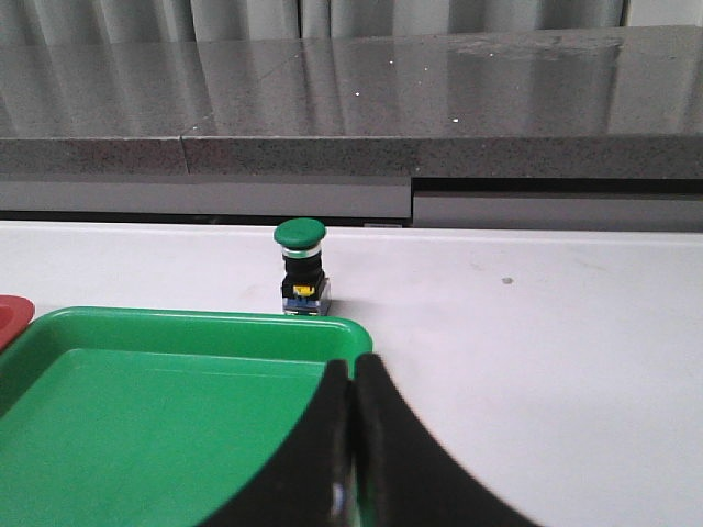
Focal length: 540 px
1. What's the distance to point (171, 483) from the camera position? Measure in centimeters.
29.9 cm
2. Relative to point (424, 405), how far back does point (207, 281) sit? Measure in centimeters.
14.4 cm
3. Determine whether point (352, 421) or point (459, 231) is closer to the camera.
Point (352, 421)
